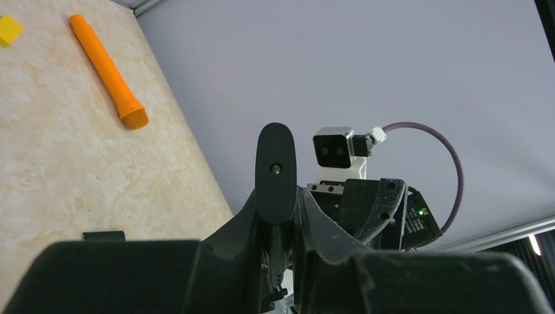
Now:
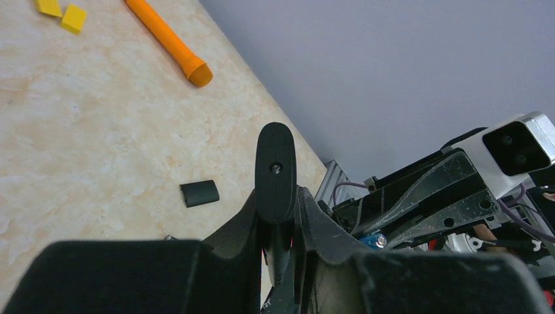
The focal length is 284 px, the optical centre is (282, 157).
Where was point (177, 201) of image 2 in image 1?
hidden
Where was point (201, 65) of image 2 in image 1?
[139, 109]
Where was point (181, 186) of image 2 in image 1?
[84, 234]
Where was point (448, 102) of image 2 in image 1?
hidden
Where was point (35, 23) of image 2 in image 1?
out of view
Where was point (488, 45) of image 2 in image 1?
[387, 150]
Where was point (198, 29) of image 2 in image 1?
[142, 72]
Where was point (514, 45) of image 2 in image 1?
[404, 154]
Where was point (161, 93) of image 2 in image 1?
[87, 128]
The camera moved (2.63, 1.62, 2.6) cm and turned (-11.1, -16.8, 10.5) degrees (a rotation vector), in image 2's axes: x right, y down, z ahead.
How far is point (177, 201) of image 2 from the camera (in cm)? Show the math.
In image 1: hidden, so can't triangulate
Depth ≈ 43.6 cm
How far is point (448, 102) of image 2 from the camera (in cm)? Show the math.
In image 1: hidden, so can't triangulate
Depth ≈ 71.8 cm
